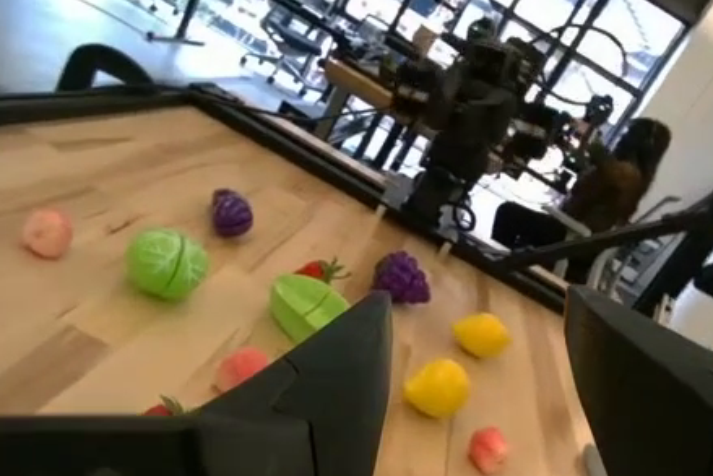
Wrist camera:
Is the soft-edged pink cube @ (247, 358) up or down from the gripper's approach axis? down
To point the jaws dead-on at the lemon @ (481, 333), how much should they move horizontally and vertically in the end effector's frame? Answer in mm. right by 41, down by 228
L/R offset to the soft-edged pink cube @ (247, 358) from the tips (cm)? left by 12.1
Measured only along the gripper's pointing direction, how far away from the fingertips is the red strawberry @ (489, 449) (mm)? 201
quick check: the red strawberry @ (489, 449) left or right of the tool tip right
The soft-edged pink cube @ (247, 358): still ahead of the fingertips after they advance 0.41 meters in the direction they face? No.
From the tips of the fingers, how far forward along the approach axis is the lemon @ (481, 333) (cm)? 35.5
